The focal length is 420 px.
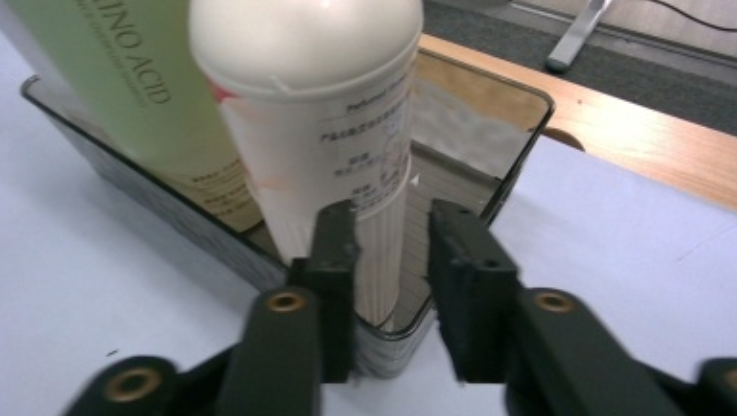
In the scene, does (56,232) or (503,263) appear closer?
(503,263)

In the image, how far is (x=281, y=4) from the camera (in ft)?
0.27

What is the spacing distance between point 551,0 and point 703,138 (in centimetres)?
143.2

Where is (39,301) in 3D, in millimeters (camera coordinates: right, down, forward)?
(-197, 56, 241)

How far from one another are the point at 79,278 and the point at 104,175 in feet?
0.24

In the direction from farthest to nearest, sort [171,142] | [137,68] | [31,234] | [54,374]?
1. [31,234]
2. [54,374]
3. [171,142]
4. [137,68]

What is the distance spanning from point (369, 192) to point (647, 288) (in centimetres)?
21.4

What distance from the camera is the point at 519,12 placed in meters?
1.48

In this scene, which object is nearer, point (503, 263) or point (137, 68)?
point (503, 263)

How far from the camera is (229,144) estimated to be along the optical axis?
0.668 ft

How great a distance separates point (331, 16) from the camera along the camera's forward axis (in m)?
0.08

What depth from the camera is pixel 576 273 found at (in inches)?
9.56

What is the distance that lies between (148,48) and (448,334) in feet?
0.47

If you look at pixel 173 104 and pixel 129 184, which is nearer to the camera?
pixel 173 104

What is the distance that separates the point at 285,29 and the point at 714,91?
1571 millimetres

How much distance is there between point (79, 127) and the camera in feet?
0.76

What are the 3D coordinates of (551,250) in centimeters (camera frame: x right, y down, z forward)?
(10.9, 2.5, 25.1)

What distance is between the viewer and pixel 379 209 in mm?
119

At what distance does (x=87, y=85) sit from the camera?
162 mm

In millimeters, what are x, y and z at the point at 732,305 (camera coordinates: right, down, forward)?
(198, 53, 231)

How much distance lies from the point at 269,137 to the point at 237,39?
2.3 cm

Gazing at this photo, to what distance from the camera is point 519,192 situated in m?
0.28

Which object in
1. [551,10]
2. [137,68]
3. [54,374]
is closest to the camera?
[137,68]
